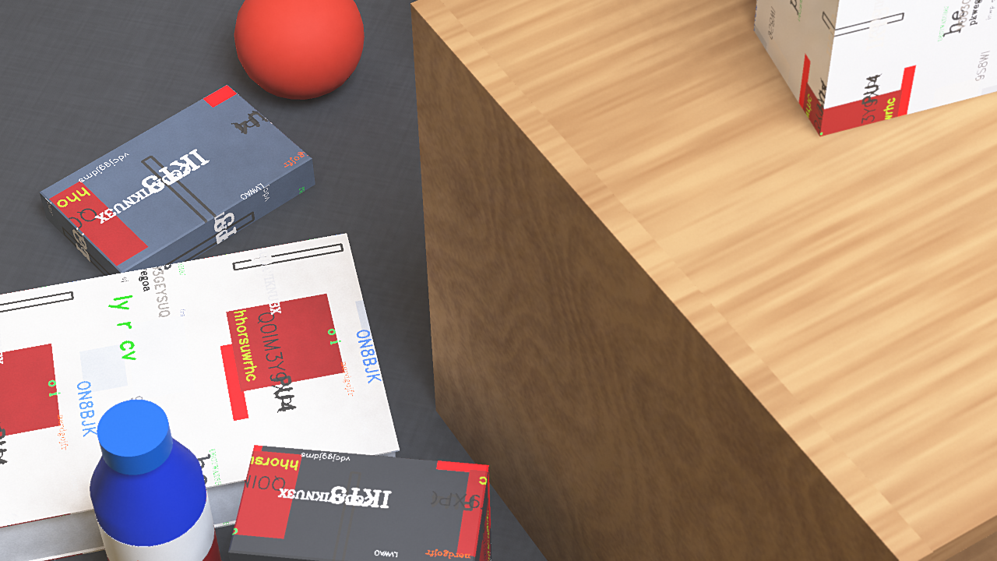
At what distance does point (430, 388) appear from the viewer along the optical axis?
1040 millimetres

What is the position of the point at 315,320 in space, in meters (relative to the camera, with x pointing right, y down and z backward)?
(-0.091, 0.020, -1.026)

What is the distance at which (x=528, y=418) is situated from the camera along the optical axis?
0.91 metres

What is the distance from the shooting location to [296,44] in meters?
1.13

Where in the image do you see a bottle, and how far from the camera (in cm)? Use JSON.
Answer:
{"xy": [149, 489], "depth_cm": 87.1}

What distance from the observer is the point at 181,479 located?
88.0cm

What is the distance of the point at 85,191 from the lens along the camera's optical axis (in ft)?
3.62

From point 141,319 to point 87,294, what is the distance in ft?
0.11

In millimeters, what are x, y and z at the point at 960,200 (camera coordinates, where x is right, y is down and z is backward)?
(169, -29, -753)

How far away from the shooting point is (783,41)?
0.79 meters

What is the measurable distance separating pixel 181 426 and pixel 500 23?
0.924 ft

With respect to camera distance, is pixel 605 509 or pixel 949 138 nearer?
pixel 949 138

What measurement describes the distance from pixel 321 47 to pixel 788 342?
0.49 m

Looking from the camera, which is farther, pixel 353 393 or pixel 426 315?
pixel 426 315

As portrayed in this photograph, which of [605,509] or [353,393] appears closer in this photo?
[605,509]

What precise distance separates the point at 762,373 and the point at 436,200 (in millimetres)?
239

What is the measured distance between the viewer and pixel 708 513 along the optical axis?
0.77 m

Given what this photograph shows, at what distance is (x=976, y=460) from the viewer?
2.222 feet
